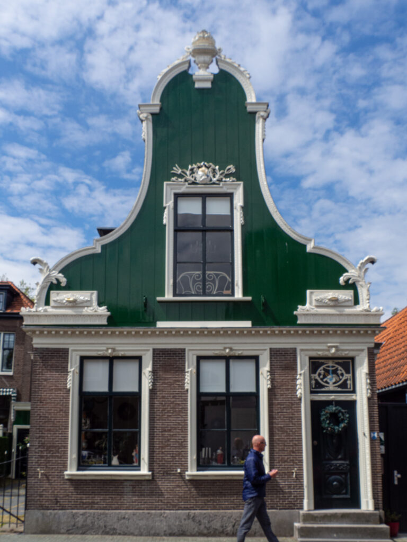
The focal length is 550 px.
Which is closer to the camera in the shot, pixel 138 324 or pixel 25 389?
pixel 138 324

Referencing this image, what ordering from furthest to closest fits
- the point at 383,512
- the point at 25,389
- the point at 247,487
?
the point at 25,389 → the point at 383,512 → the point at 247,487

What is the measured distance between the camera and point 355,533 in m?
11.1

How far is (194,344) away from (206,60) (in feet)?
22.9

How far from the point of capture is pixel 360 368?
12039mm

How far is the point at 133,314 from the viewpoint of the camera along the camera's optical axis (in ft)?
40.4

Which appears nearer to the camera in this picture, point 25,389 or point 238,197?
point 238,197

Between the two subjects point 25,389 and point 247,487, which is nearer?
point 247,487

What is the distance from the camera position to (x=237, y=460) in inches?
463

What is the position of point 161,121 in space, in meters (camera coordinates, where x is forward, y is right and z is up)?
(13.38, -1.01, 3.63)

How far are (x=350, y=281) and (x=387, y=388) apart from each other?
15.4ft

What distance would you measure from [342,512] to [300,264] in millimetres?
5318

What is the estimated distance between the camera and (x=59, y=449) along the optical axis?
38.7 feet

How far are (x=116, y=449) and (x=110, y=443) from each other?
19cm

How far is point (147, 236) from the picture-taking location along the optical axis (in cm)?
1279

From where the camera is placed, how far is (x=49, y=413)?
11.9 metres

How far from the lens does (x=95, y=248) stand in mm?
12648

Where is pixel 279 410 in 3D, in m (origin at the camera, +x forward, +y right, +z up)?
(11.84, 1.62, -3.01)

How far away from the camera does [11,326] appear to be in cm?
2714

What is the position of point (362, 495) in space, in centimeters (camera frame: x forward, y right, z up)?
(1156, 333, -472)

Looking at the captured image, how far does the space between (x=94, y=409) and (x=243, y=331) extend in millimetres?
3686

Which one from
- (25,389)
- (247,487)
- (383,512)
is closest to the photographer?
(247,487)

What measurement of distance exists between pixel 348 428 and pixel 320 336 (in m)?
2.06
